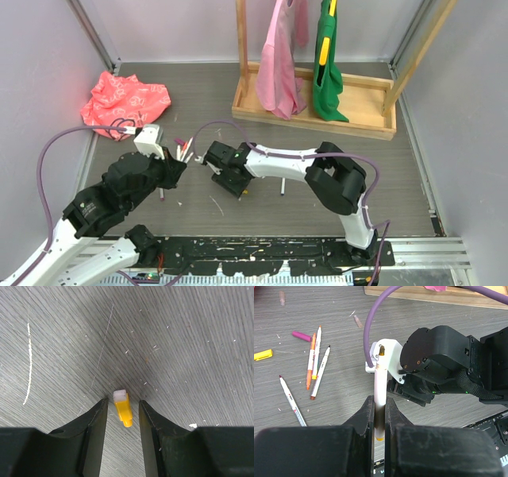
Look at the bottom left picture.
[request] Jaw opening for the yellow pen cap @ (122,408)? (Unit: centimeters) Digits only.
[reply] 1.2
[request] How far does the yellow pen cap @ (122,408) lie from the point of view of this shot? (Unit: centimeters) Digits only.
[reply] 14.0
